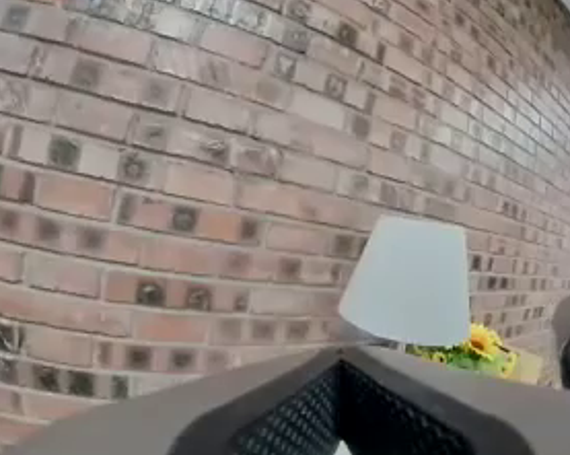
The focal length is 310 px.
I'd like the distance from the camera to the lamp at (x=406, y=281).
Answer: That's 402 mm.
In this picture, how far from the camera is the spot at pixel (x=550, y=1)?
Answer: The depth is 860 mm.
Roughly how far is the spot at pixel (x=87, y=221) from the lamp at (x=406, y=281) in the actual scene?
Answer: ~470 mm
How much distance lies between the spot at pixel (x=433, y=281) and the spot at pixel (x=268, y=11), point to point?
Answer: ~529 mm
what is distance of the spot at pixel (x=87, y=221) to the camera
Answer: Looks like 439 mm.
How far apart are the spot at pixel (x=482, y=285) and the spot at pixel (x=225, y=180) in real space, point to point?
Answer: I get 780 mm.
The spot at pixel (x=225, y=180) is how far from the camera?
Answer: The camera is 506 mm from the spot at pixel (x=225, y=180).
